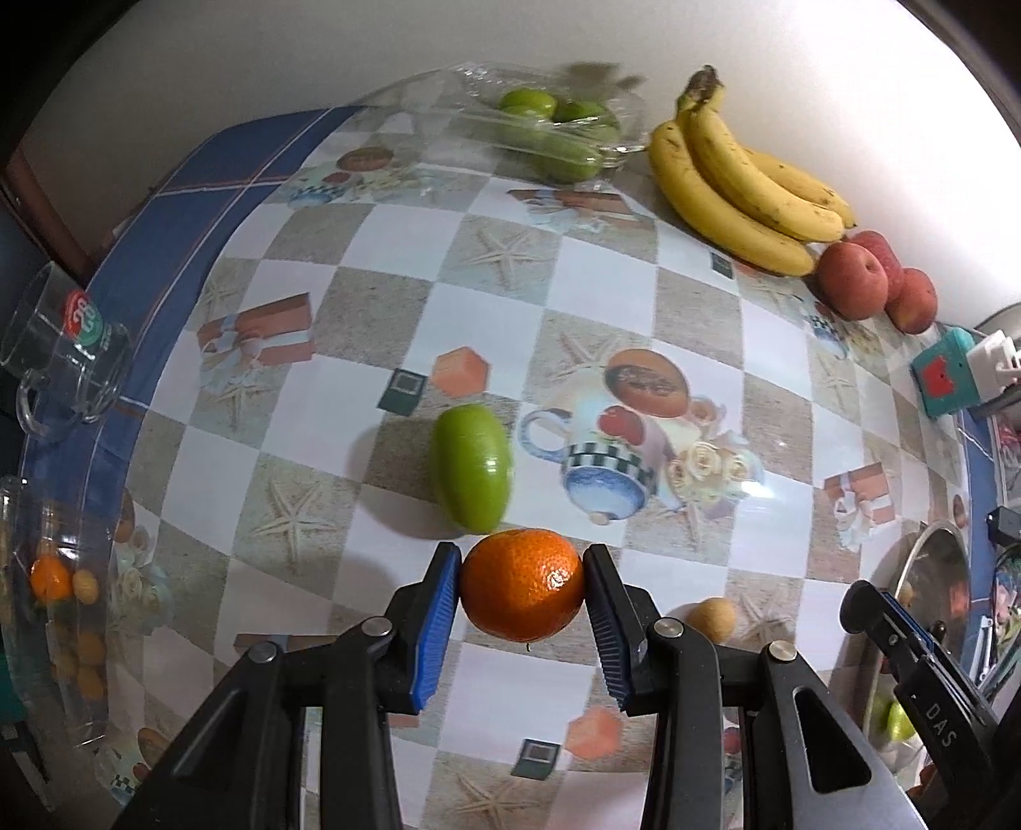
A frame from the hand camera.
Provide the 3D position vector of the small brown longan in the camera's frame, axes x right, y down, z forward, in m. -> (0.094, 0.081, 0.159)
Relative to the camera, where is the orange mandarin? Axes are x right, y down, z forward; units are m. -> (0.001, 0.035, 0.098)
